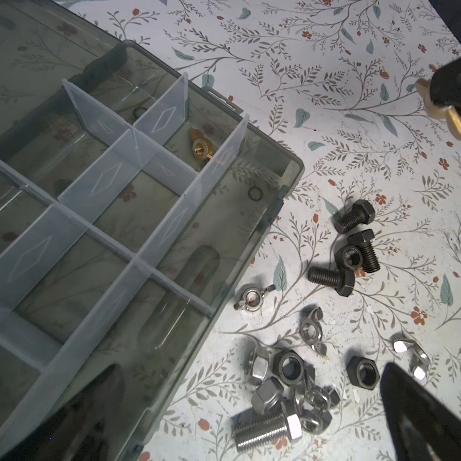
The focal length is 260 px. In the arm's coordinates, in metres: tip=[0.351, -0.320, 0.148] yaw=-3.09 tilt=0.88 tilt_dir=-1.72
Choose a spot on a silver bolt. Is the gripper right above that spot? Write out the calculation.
Silver bolt: at (265, 429)
Spot straight below the gripper: (214, 358)
Gap right in the image ≈ 0.039 m
Gap up in the image ≈ -0.044 m
Image right, in the arm's axes = (cos(yaw), sin(yaw)) = (cos(-3.09), sin(-3.09)) = (-0.999, -0.052)
Image up, in the arm's axes = (-sin(yaw), cos(yaw)) = (0.052, -0.999)
Move = gap right · image right + gap up · image up = 0.039 · (-0.999, -0.052) + (-0.044) · (0.052, -0.999) = (-0.041, 0.042) m
New position = tip + move = (0.351, -0.320) + (-0.041, 0.042) = (0.310, -0.278) m
Distance to move = √((-0.041)² + 0.042²) = 0.059 m
Lined up (within 0.02 m)? 0.059 ≥ 0.02, so no
